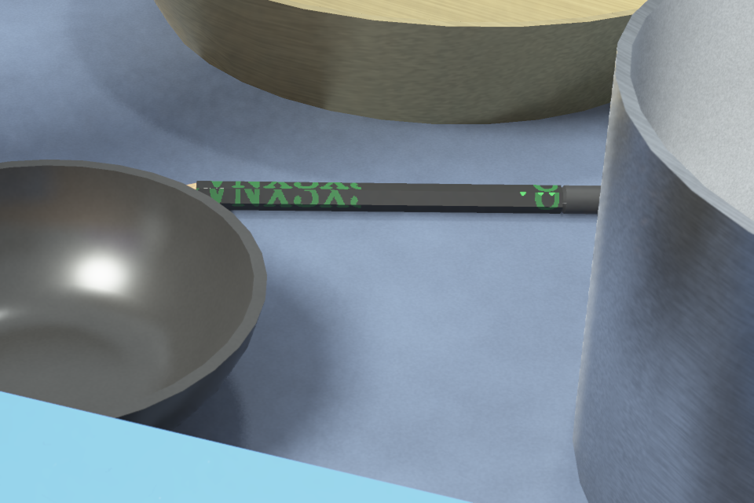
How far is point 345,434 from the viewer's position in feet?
1.182

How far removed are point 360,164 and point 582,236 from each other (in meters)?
0.071

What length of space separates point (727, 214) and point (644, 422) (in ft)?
0.189

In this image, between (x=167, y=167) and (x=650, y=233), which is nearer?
(x=650, y=233)

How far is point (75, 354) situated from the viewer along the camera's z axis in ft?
1.226

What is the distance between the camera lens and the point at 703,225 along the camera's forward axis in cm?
27.3

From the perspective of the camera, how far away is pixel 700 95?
0.373 m

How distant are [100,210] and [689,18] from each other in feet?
0.499

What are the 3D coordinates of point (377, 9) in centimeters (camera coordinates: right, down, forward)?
(0.0, -8.5, 54.3)

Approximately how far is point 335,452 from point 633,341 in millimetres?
82

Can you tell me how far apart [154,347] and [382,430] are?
0.060 m

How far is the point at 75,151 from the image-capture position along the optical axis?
1.512ft

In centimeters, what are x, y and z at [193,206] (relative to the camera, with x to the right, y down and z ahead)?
(-4.5, -1.1, 38.1)

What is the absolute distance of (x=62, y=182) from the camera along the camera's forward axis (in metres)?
0.391

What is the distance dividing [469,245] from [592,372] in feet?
0.332

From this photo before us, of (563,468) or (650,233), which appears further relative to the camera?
(563,468)

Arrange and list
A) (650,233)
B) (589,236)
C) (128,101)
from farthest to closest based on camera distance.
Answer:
(128,101), (589,236), (650,233)

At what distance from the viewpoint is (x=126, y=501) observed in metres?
0.256

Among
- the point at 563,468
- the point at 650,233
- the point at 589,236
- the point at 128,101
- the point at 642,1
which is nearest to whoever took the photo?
the point at 650,233

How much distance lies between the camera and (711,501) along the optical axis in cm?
29.5

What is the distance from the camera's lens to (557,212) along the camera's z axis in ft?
1.453

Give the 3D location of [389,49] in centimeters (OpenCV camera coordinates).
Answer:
(0.4, -5.9, 45.2)
